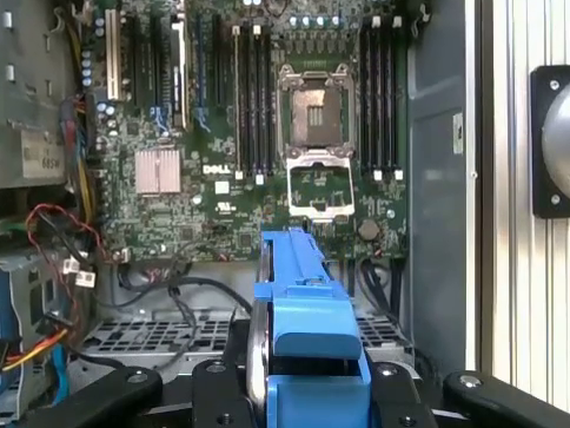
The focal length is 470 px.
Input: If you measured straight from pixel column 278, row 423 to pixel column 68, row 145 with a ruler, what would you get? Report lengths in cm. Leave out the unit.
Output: 35.3
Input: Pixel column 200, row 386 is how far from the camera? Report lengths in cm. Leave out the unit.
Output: 10.3
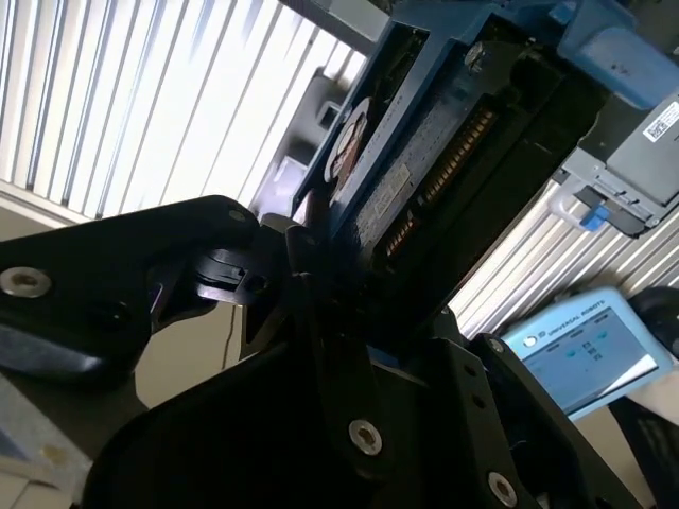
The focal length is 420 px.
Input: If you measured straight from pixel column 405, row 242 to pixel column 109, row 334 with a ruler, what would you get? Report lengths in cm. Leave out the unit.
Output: 6.7
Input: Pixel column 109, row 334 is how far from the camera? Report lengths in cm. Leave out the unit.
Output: 6.6
